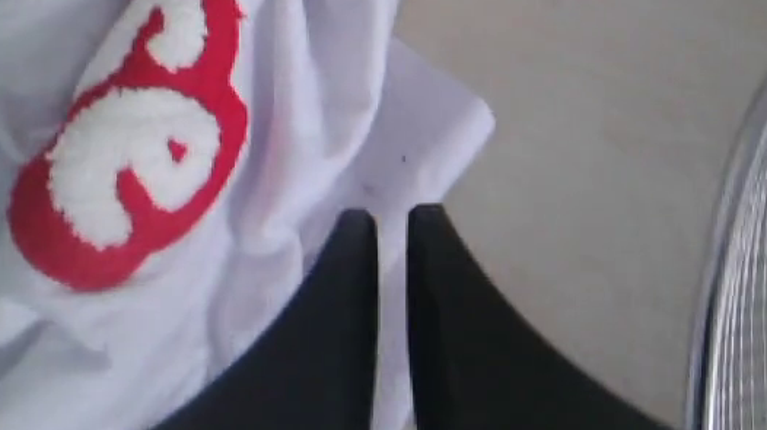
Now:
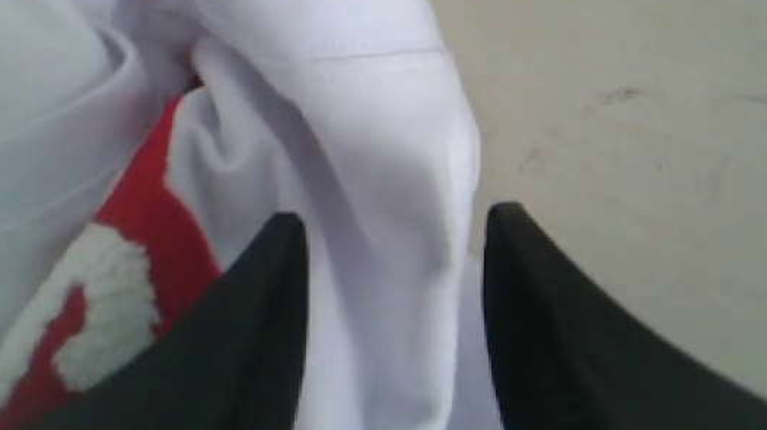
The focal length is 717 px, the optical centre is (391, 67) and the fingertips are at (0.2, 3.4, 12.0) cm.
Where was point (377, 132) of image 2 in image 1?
out of view
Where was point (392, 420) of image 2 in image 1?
[341, 111]
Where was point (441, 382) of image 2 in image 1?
[373, 92]
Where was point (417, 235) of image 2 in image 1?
[366, 6]
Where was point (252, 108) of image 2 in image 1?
out of view
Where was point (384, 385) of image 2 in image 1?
[336, 93]
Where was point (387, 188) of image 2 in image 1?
out of view
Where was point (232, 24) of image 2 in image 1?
out of view
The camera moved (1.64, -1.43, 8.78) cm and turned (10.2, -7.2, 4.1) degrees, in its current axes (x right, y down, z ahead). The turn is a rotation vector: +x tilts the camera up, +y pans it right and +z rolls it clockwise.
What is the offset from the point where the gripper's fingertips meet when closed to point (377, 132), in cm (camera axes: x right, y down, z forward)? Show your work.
Same point in image 1: out of view, so can't triangulate
Estimated depth ≈ 13.9 cm
Right of the camera = (x − centre x) × depth ÷ focal length = (377 − 391) × 13.9 ÷ 717 = -0.3 cm
Down from the camera = (y − centre y) × depth ÷ focal length = (132 − 67) × 13.9 ÷ 717 = 1.3 cm
Offset = (right, down, depth) − fingertips = (-0.3, 1.3, 13.9) − (0.2, 3.4, 12.0) = (-0.5, -2.1, 1.9) cm
Would closing now pinch that exact spot? no
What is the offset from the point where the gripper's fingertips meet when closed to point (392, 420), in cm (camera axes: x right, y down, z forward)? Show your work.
Same point in image 1: (341, 111)
Lens distortion: small
Without the rotation = (341, 111) rotated by (-10.2, 7.2, -4.1) degrees = (439, 242)
Shift in y = 242 − 420 = -178 px
Pixels from centre = 242 − 67 = 175 px
Depth = (focal length × move down − pixels from centre × move ahead) ÷ shift = (717 × (-1.43) − 175 × 8.78) ÷ (-178) = (-1025.31 − 1536.5) ÷ (-178) = -2561.81 ÷ (-178) = 14.4 cm
Right of the camera = (x − centre x) × depth ÷ focal length = (392 − 391) × 14.4 ÷ 717 = 0.0 cm
Down from the camera = (y − centre y) × depth ÷ focal length = (420 − 67) × 14.4 ÷ 717 = 7.1 cm
Offset = (right, down, depth) − fingertips = (0.0, 7.1, 14.4) − (0.2, 3.4, 12.0) = (-0.2, 3.7, 2.4) cm
Would closing now pinch that exact spot? no
